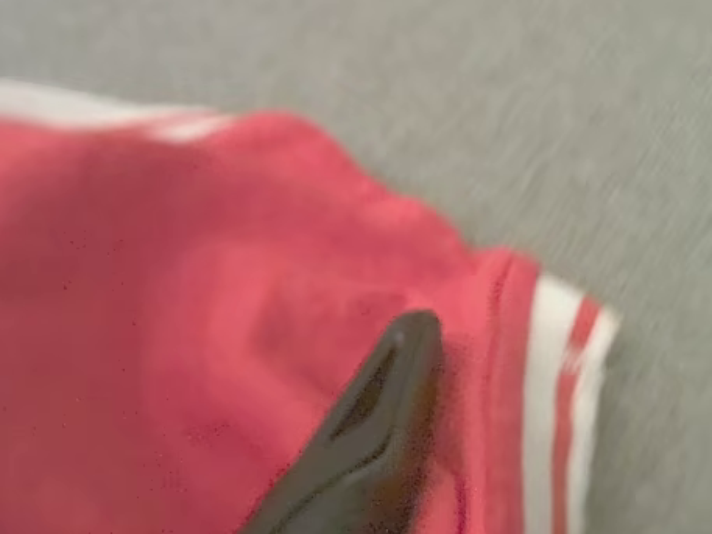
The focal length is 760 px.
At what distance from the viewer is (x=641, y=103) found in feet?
0.55

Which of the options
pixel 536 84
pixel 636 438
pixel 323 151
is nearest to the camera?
pixel 636 438

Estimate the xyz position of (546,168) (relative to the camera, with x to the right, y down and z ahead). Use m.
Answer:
(0.038, -0.021, 0.154)

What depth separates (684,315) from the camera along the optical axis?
0.13 metres

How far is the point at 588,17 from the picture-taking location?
0.20m

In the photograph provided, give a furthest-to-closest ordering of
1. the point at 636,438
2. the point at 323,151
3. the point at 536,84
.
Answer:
the point at 536,84, the point at 323,151, the point at 636,438

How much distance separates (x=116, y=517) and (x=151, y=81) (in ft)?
0.34

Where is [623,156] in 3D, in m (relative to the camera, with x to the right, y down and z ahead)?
(0.056, -0.024, 0.156)

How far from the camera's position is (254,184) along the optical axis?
121mm

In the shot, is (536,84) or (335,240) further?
(536,84)

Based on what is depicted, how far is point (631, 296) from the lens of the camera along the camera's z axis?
5.17 inches

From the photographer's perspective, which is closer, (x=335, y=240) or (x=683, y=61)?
(x=335, y=240)

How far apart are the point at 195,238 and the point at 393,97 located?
2.83 inches

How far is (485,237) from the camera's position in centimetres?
14.2

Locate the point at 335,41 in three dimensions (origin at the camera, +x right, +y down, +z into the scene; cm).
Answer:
(-0.4, -5.4, 19.0)

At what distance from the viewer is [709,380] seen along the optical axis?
119mm

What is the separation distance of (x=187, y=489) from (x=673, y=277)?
87mm

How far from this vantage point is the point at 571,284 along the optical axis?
134mm

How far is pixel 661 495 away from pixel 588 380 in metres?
0.02

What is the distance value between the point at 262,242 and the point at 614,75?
10.3cm

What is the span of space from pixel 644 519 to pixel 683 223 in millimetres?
64

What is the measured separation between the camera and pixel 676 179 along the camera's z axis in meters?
0.15

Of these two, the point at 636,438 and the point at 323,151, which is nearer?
the point at 636,438
